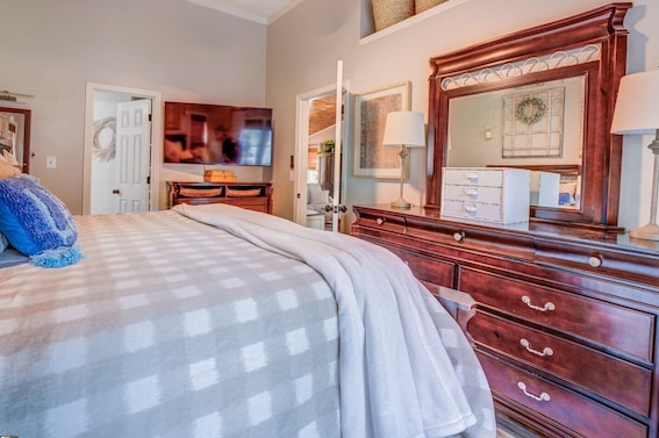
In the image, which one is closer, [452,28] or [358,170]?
[452,28]

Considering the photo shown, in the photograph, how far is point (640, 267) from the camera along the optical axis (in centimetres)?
125

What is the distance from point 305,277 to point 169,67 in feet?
12.6

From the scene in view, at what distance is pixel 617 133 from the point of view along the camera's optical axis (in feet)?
4.93

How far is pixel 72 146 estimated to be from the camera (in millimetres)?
3407

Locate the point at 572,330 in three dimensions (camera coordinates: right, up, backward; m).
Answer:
(0.97, -0.44, -1.45)

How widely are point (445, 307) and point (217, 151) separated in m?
3.44

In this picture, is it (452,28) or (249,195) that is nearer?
(452,28)

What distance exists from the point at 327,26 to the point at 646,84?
2842 mm

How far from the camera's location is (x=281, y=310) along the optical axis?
91 cm

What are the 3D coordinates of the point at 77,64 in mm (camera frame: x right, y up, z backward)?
(-2495, 1527, -3365)

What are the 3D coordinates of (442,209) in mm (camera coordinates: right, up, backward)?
(643, 54, -2045)

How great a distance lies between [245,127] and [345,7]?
5.56 ft

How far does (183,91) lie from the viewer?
4.00 meters

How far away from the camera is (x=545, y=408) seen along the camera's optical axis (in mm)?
1543

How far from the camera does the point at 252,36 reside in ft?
14.5

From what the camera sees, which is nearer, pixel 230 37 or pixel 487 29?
pixel 487 29

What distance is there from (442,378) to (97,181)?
531cm

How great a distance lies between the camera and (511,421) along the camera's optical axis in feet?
5.89

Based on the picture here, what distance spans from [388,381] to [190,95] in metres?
4.04

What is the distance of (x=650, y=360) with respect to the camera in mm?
1250

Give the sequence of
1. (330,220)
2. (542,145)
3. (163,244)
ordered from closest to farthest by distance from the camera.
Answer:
(163,244), (542,145), (330,220)

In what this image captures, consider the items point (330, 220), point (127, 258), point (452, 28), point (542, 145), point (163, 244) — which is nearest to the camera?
point (127, 258)
